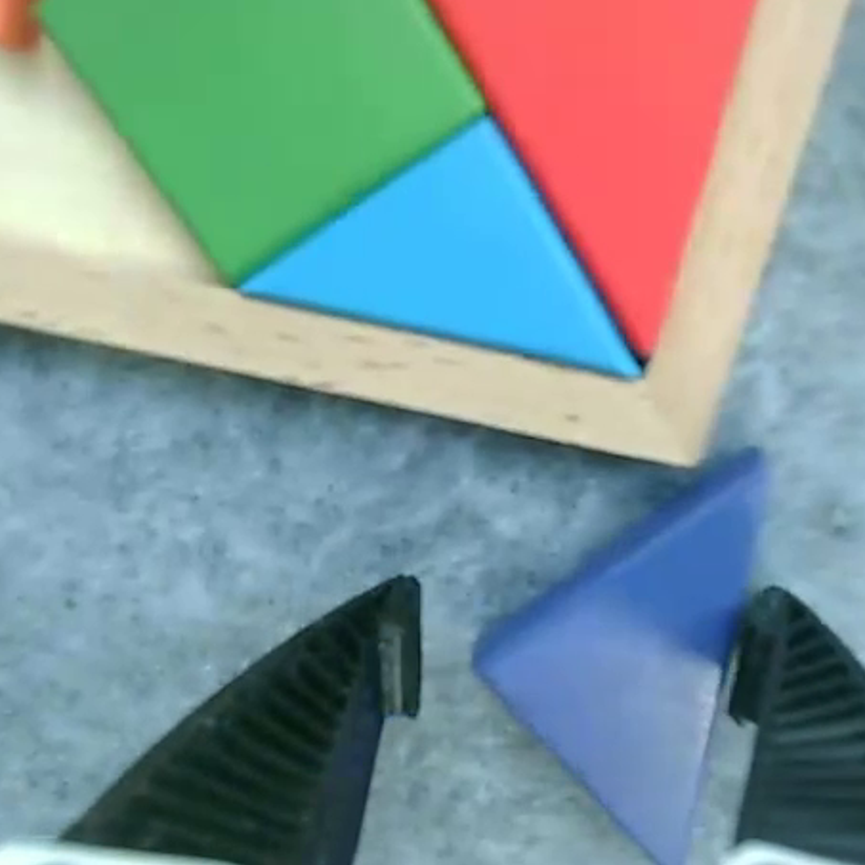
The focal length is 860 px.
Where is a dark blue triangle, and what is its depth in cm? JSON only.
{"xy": [636, 652], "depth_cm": 11.3}
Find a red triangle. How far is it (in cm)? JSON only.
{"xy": [610, 117], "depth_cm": 9.2}
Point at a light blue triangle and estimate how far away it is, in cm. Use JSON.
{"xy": [455, 253], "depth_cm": 9.7}
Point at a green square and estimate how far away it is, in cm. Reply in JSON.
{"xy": [256, 117], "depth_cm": 9.3}
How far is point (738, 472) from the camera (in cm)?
10.8
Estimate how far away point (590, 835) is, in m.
0.134
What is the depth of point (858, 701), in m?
0.093
